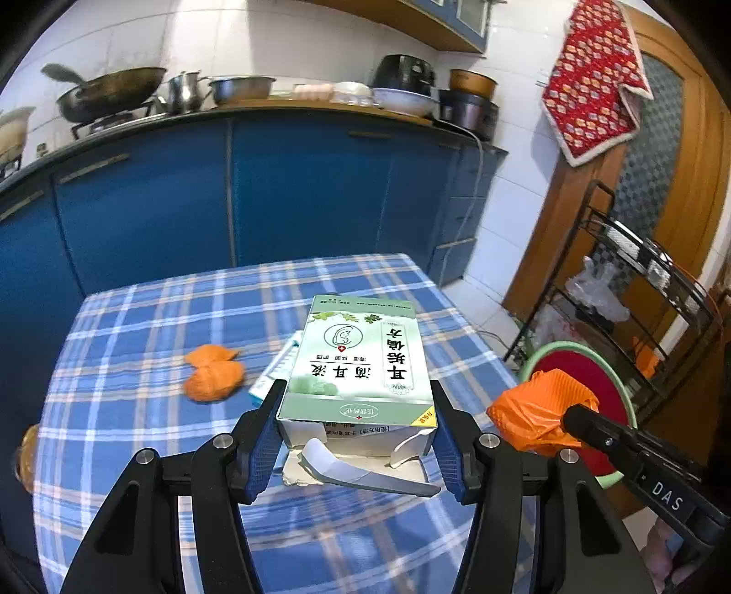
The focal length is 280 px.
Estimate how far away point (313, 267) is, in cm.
42.1
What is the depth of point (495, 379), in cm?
28.8
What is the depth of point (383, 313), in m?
0.14
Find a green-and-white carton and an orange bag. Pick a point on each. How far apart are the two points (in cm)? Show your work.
Green-and-white carton: pixel (359, 390), depth ≈ 10.2 cm
Orange bag: pixel (526, 413), depth ≈ 15.1 cm
Offset across the image ≈ 11.4 cm
Depth offset = 15.1 − 10.2 = 4.9 cm
Straight-line distance = √(offset across the image² + depth offset²) = √(11.4² + 4.9²) = 12.4 cm
